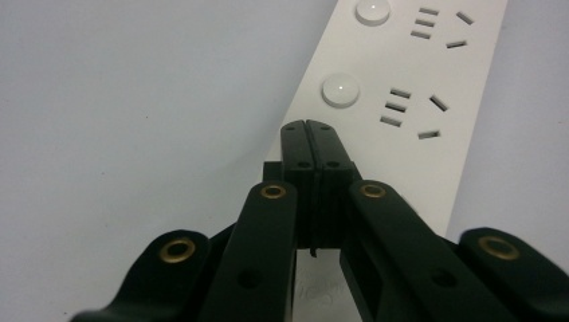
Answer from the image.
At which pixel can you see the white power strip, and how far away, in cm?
(409, 101), 11.7 cm
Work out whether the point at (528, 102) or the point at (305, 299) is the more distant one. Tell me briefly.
The point at (528, 102) is more distant.
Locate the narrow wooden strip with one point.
I can't find the narrow wooden strip in this picture.
